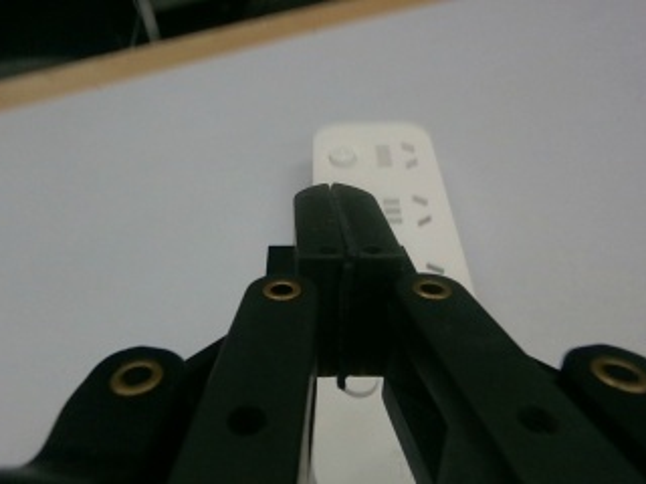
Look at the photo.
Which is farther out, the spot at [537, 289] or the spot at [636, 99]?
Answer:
The spot at [636, 99].
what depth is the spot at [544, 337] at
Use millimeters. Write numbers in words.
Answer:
Two hundred five millimetres.
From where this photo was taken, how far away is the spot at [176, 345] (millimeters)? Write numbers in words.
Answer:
Two hundred four millimetres.
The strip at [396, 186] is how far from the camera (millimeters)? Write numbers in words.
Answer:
Two hundred thirty-three millimetres.
